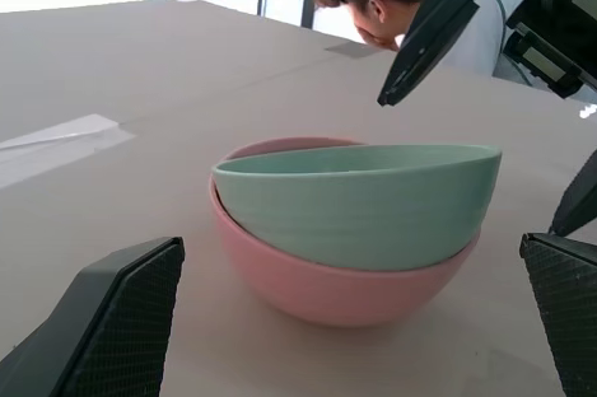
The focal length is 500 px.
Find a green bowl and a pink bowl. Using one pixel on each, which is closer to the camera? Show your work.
Green bowl: pixel (368, 206), depth ≈ 18.7 cm
Pink bowl: pixel (317, 294), depth ≈ 20.8 cm
Comparison: 18.7 < 20.8
Closer: green bowl
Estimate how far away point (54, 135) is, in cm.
39.7
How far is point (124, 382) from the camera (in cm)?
7.1
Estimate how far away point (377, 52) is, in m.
0.89
